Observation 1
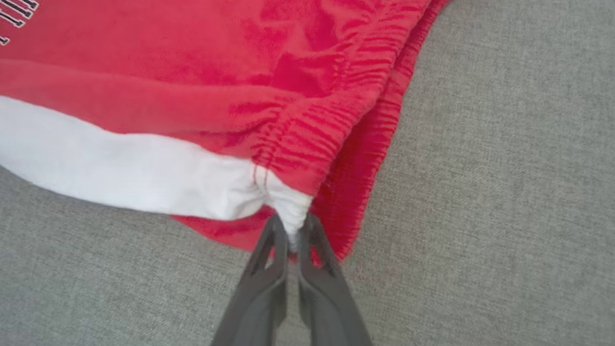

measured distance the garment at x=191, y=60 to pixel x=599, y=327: 0.18m
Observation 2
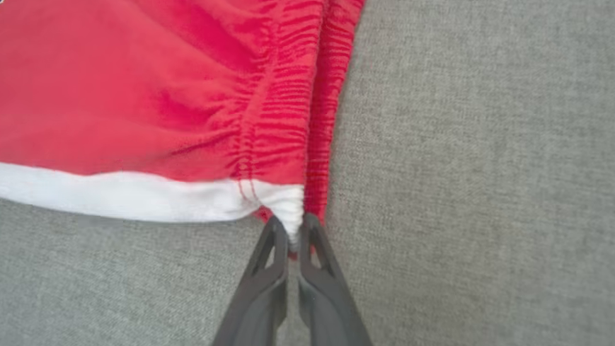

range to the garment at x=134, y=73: 0.15m
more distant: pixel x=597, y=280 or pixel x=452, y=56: pixel x=452, y=56
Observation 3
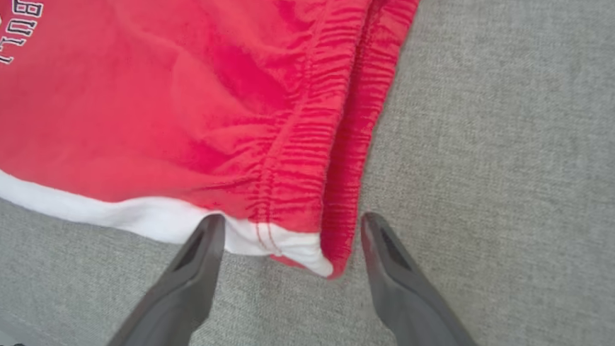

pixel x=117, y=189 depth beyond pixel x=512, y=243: 0.03m
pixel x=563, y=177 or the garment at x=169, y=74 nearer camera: pixel x=563, y=177
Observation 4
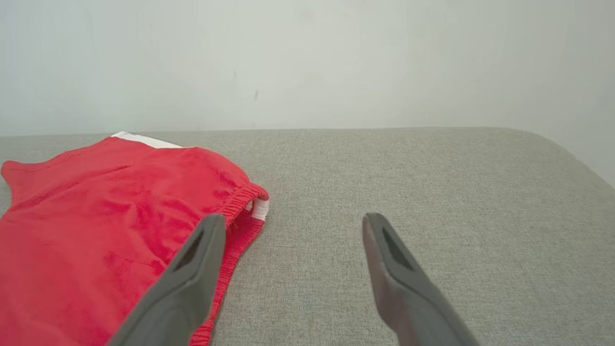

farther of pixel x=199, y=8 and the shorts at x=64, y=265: pixel x=199, y=8
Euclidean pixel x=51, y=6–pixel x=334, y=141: 0.52m
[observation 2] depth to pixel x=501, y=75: 0.12m
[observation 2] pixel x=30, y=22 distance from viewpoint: 0.17m
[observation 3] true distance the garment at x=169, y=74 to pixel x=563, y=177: 0.15m
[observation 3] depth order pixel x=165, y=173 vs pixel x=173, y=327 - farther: pixel x=165, y=173
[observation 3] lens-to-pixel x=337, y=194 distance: 0.12m
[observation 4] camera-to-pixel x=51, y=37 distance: 0.57m
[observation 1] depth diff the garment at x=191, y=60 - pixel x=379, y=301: 0.03m
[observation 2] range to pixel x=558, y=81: 0.11m
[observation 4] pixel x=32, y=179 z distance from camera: 0.34m
